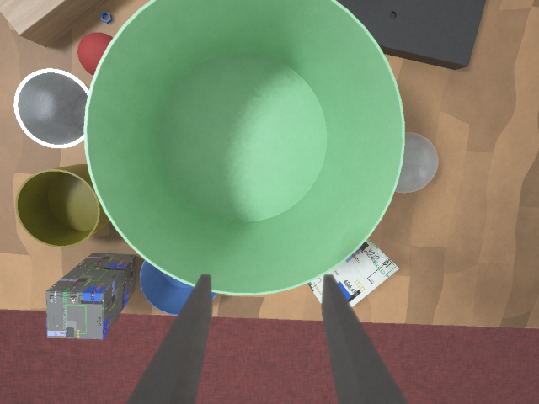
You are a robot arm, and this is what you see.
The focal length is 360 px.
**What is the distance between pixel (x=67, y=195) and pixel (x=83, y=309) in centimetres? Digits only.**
14.1

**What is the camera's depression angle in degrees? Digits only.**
78

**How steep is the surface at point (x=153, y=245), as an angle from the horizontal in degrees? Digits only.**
90

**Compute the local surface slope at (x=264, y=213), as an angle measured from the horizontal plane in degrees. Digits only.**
0

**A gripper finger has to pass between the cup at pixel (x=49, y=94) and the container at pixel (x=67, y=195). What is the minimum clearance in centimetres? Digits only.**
2.4

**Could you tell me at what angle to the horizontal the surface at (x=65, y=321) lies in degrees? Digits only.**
0

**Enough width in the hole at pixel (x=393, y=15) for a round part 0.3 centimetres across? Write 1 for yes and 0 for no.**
1

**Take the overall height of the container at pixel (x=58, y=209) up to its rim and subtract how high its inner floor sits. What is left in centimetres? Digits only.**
5.5

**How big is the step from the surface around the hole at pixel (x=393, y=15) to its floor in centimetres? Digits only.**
0.3

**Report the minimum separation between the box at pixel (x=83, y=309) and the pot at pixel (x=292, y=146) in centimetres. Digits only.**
8.3

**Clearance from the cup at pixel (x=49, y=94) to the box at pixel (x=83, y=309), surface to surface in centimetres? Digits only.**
12.3

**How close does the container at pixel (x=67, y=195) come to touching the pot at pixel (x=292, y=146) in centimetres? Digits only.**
5.4

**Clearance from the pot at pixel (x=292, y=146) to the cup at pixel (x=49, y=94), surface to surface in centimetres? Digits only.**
3.4

